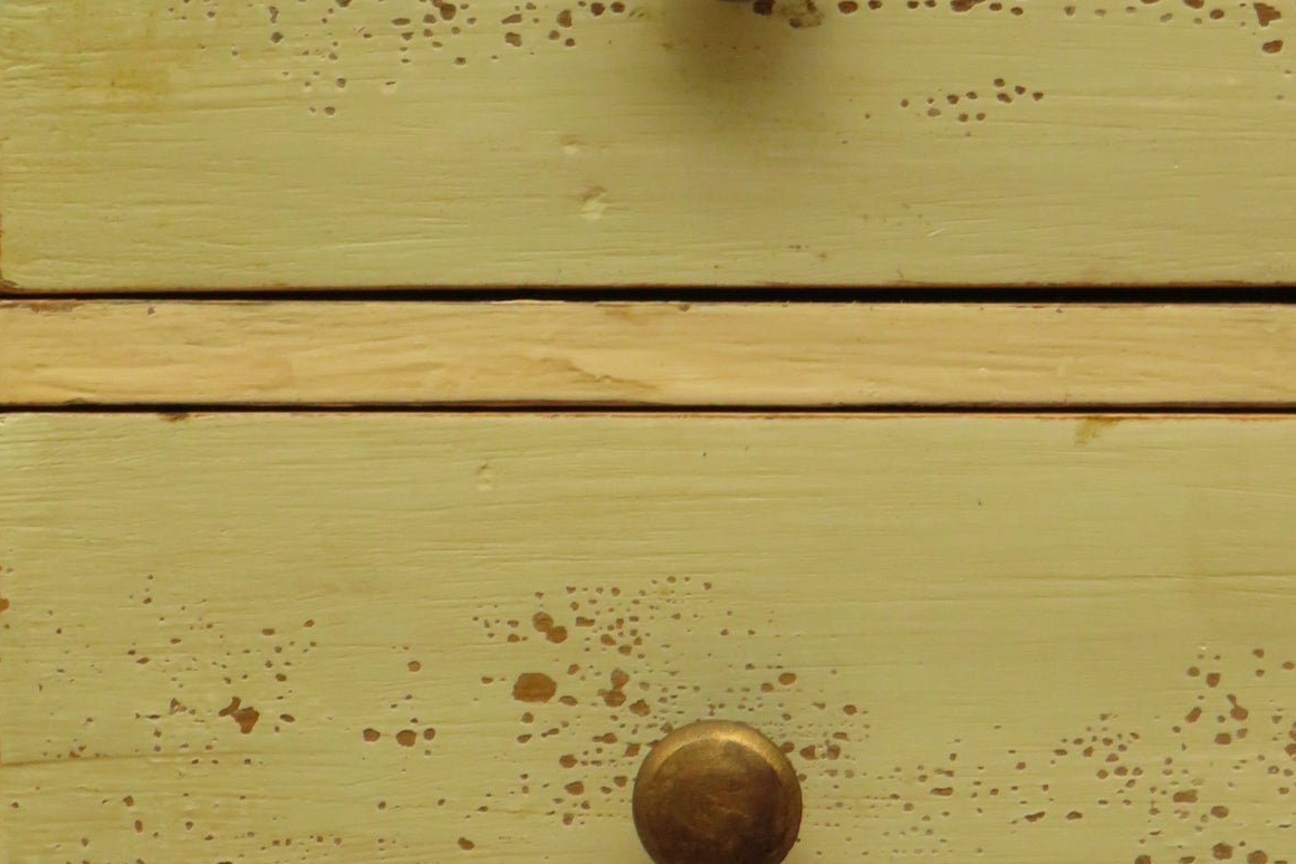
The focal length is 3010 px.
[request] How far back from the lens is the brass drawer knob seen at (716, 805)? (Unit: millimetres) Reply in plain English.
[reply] The brass drawer knob seen at (716, 805) is at a depth of 562 mm.
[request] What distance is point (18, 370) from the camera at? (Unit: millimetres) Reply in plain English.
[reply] In camera coordinates, point (18, 370) has a depth of 593 mm.
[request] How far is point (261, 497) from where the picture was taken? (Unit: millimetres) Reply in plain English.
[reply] The distance from the camera to point (261, 497) is 592 mm.
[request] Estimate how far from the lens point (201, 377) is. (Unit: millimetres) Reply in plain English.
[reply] The scene depth at point (201, 377) is 592 mm.
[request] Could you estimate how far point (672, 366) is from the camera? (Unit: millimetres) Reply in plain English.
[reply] The photo places point (672, 366) at a depth of 590 mm.
